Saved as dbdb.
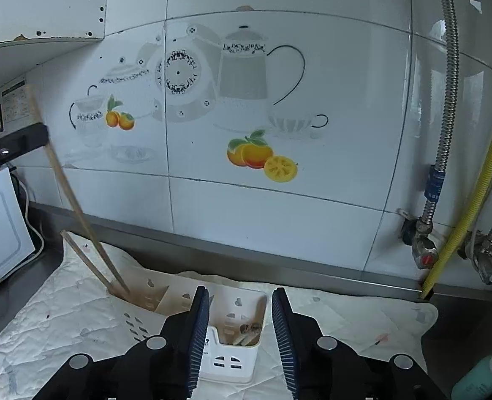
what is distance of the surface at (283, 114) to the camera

32.5 centimeters

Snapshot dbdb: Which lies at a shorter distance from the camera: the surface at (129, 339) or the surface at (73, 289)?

The surface at (129, 339)

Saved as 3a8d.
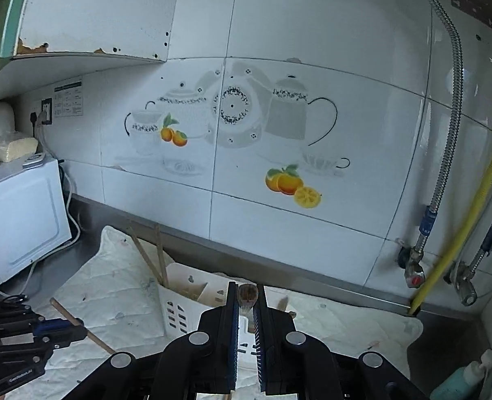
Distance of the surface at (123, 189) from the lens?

56.7 centimeters

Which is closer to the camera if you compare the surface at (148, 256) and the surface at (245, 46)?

The surface at (245, 46)

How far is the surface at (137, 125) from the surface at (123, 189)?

17.1 centimeters

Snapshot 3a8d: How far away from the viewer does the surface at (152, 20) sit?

34.0 centimeters

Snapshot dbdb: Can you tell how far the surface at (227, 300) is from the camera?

30.4 centimeters

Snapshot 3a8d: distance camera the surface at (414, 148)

32.5 centimeters

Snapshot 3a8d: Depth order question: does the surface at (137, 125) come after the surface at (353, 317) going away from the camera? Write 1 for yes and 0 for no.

1

